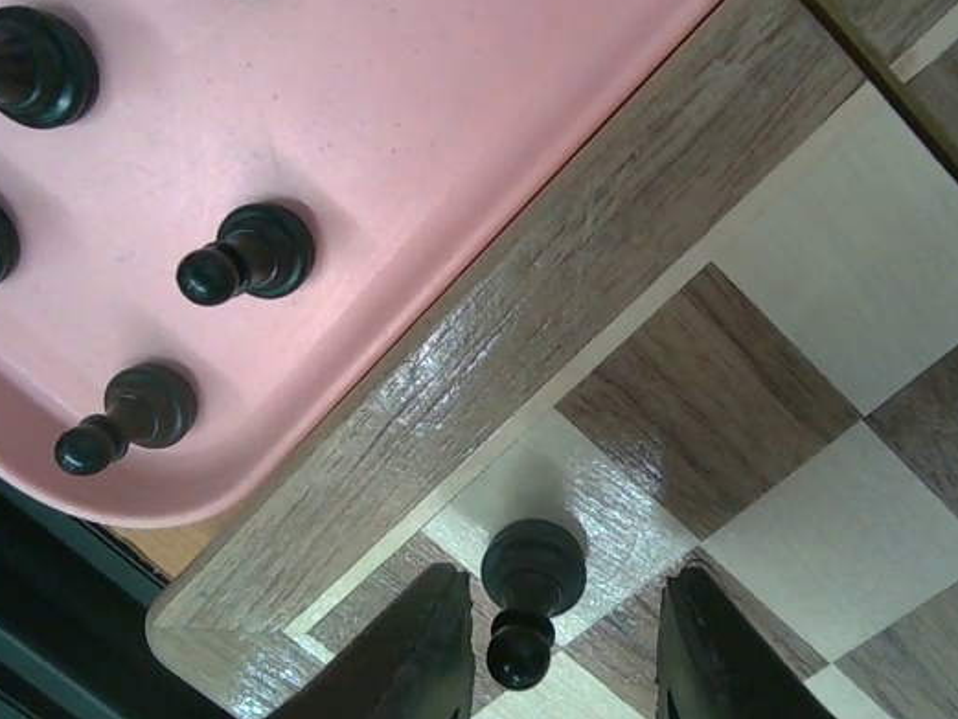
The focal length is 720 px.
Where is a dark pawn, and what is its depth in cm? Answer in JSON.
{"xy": [34, 63], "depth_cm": 10.6}
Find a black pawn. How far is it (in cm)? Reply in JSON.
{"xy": [262, 256], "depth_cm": 11.0}
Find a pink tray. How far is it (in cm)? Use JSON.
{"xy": [434, 57], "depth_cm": 10.8}
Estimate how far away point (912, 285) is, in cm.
9.2
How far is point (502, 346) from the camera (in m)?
0.099
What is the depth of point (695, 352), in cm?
9.7
